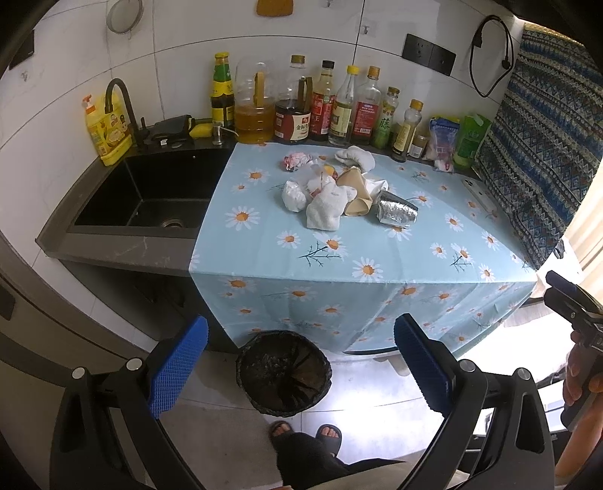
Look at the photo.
Operator: camera to the black-lined trash bin at (283, 371) distance pls
Report lengths in inches. Reply in plain English.
Robot: I'd estimate 26.9 inches.
Operator: Let me know the depth of the crushed silver foil cup at (398, 213). Report lengths in inches. Reply in plain English.
Robot: Roughly 16.1 inches.
Operator: From the camera's viewpoint, is the daisy-print counter cloth at (339, 260) closer in than pixel (302, 366)? True or false?
Robot: True.
Operator: If you stretched a string from the black sink at (151, 196) straight to pixel (377, 410), how long would it be? Report lengths in inches. Reply in plain English.
Robot: It's about 54.1 inches.
Operator: Could you tell me how far apart the daisy-print counter cloth at (339, 260) and the black-lined trash bin at (283, 371) really are? Report lengths in inches. Reply in plain English.
Robot: My estimate is 19.5 inches.
Operator: I'm trying to tell which is farther from the camera, the tan paper cone at (360, 187) or the red-white wrapper at (296, 161). Reply in plain English.
Robot: Farther: the red-white wrapper
Operator: Given 20 inches, is the black sink at (151, 196) nearer the camera than that? True or false?
Robot: False.
